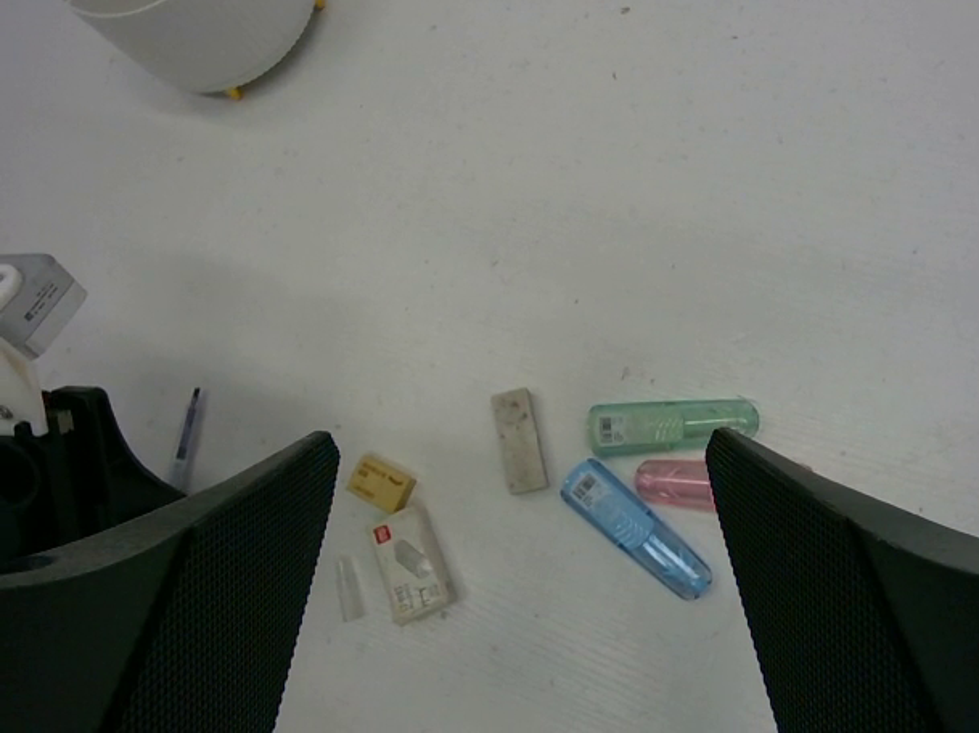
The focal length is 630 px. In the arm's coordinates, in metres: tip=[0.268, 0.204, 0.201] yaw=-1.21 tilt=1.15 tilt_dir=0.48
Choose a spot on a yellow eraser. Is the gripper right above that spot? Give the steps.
Yellow eraser: at (383, 484)
Going straight down, the gripper lands at: (615, 481)
Error right in the image ≈ -0.125 m
Error up in the image ≈ -0.001 m
Image right, in the arm's axes = (cos(yaw), sin(yaw)) = (cos(-1.21), sin(-1.21)) = (0.353, -0.936)
Image up, in the arm's axes = (-sin(yaw), cos(yaw)) = (0.936, 0.353)
Move = error right · image right + error up · image up = -0.125 · (0.353, -0.936) + (-0.001) · (0.936, 0.353) = (-0.045, 0.117) m
Target = tip + move = (0.268, 0.204) + (-0.045, 0.117) = (0.223, 0.321) m
Length of the move = √((-0.045)² + 0.117²) = 0.125 m
Lined up (within 0.02 m)? 0.125 ≥ 0.02, so no
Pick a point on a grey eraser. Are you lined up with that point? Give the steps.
Grey eraser: at (512, 407)
Going straight down, the gripper lands at: (615, 481)
Error right in the image ≈ -0.054 m
Error up in the image ≈ 0.041 m
Image right, in the arm's axes = (cos(yaw), sin(yaw)) = (cos(-1.21), sin(-1.21)) = (0.353, -0.936)
Image up, in the arm's axes = (-sin(yaw), cos(yaw)) = (0.936, 0.353)
Move = error right · image right + error up · image up = -0.054 · (0.353, -0.936) + 0.041 · (0.936, 0.353) = (0.019, 0.065) m
Target = tip + move = (0.268, 0.204) + (0.019, 0.065) = (0.287, 0.269) m
Length of the move = √(0.019² + 0.065²) = 0.068 m
Lined up (within 0.02 m)? 0.068 ≥ 0.02, so no
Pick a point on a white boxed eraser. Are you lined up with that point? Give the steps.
White boxed eraser: at (409, 556)
Going straight down, the gripper lands at: (615, 481)
Error right in the image ≈ -0.107 m
Error up in the image ≈ -0.038 m
Image right, in the arm's axes = (cos(yaw), sin(yaw)) = (cos(-1.21), sin(-1.21)) = (0.353, -0.936)
Image up, in the arm's axes = (-sin(yaw), cos(yaw)) = (0.936, 0.353)
Move = error right · image right + error up · image up = -0.107 · (0.353, -0.936) + (-0.038) · (0.936, 0.353) = (-0.073, 0.087) m
Target = tip + move = (0.268, 0.204) + (-0.073, 0.087) = (0.195, 0.291) m
Length of the move = √((-0.073)² + 0.087²) = 0.114 m
Lined up (within 0.02 m)? 0.114 ≥ 0.02, so no
